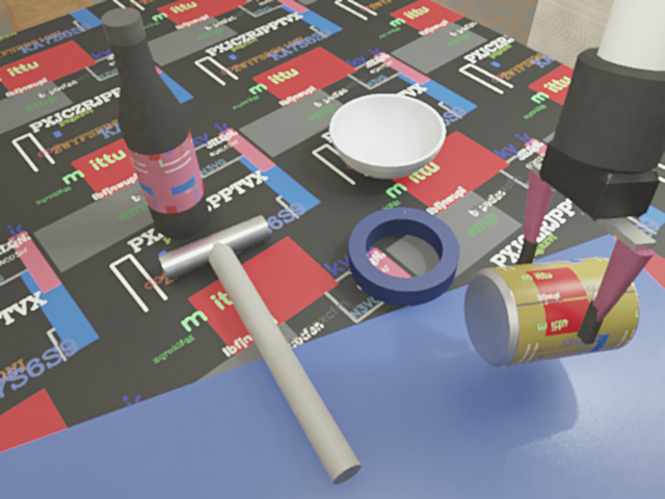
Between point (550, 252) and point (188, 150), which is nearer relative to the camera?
point (188, 150)

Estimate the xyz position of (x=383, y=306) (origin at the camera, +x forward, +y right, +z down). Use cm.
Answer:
(55.3, 4.9, 5.4)

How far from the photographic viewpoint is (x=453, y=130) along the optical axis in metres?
0.725

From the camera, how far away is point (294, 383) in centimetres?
47.2

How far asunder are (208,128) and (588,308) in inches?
20.18

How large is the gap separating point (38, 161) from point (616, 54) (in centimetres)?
63.4

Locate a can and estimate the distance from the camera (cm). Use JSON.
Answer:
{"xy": [542, 312], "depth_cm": 40.6}

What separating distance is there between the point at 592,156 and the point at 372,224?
10.45 inches

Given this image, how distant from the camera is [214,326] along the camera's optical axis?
0.541m

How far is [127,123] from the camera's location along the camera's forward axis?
0.507 metres

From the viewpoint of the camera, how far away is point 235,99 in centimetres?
77.6

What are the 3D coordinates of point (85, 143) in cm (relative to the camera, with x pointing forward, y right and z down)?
(71.9, -30.6, -13.1)

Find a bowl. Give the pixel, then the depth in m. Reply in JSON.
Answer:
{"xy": [387, 135], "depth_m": 0.712}

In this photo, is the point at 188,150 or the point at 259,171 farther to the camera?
the point at 259,171

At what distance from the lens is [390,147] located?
700 millimetres

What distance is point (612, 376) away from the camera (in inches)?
19.67

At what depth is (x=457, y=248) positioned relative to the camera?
0.565m

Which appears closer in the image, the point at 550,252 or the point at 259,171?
the point at 550,252

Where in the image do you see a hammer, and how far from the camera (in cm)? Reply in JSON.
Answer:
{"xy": [267, 337], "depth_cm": 50.1}

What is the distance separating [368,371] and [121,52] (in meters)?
0.335
